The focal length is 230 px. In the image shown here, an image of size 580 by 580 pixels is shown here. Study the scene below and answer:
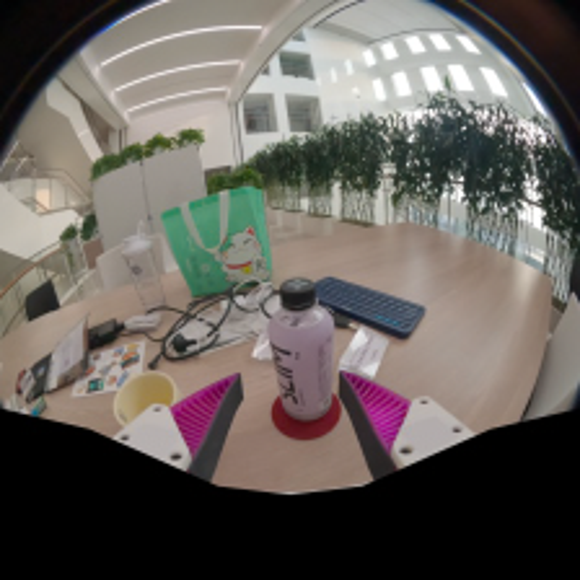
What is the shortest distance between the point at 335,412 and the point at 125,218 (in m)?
3.107

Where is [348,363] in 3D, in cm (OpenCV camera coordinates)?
(8.3, 10.9, 31.1)

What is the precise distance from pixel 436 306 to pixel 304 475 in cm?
42.8

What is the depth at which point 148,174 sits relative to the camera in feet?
6.990

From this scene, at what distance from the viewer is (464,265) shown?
0.617 metres

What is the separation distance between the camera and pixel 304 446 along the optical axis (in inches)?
8.34

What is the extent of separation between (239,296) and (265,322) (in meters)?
0.133

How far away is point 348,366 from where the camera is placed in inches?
12.08

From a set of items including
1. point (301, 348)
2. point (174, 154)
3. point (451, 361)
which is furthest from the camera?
point (174, 154)

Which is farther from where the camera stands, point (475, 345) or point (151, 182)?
point (151, 182)

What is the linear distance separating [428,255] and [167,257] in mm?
1100

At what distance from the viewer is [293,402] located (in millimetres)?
225

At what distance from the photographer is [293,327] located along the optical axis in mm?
191

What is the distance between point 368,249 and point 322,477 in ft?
2.578

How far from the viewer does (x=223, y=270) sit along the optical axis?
1.852 feet

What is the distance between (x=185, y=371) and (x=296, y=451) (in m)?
0.231

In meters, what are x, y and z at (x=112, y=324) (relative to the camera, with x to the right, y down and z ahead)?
(-0.460, 0.093, 0.437)

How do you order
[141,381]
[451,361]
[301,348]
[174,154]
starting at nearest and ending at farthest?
[301,348]
[141,381]
[451,361]
[174,154]

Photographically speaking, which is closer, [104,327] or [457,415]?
[457,415]

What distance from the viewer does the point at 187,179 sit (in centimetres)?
238.0

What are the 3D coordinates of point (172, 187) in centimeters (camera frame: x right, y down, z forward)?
(-149.3, -126.5, 233.9)

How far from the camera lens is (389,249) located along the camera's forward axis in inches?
31.73

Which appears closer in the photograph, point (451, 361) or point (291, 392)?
point (291, 392)
